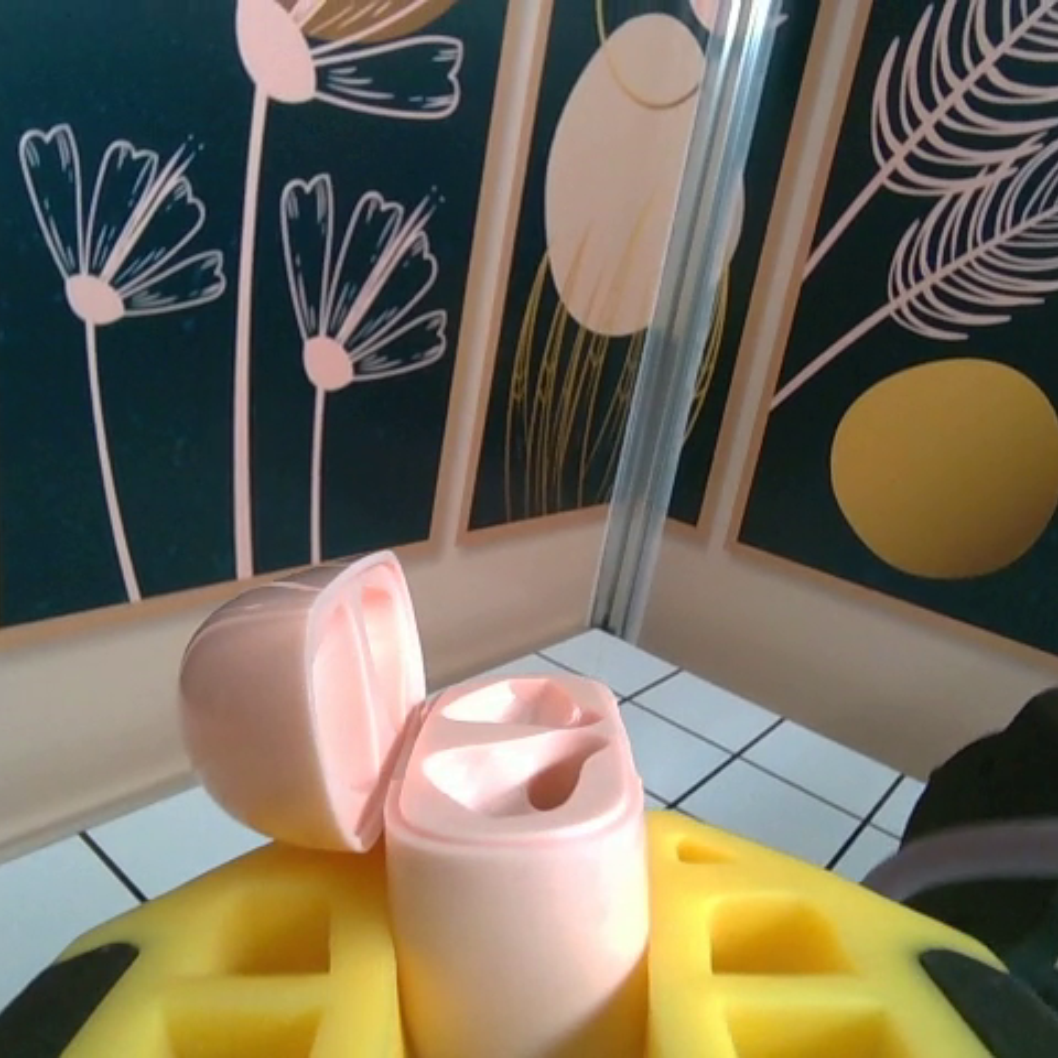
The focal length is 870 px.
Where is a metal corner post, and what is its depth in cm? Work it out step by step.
Pixel: (732, 122)
Edges: (655, 309), (711, 321)
Size in the image = sqrt((711 - 655)^2 + (321 - 309)^2) = 57 px
Real size ≈ 5.3 cm
Depth = focal length * real size / size in the image = 870 * 5.3 / 57 = 80.9 cm
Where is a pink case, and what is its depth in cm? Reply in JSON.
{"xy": [499, 787], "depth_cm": 7.4}
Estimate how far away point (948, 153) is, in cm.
66.6
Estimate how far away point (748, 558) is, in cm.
81.9
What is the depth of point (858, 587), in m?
0.756
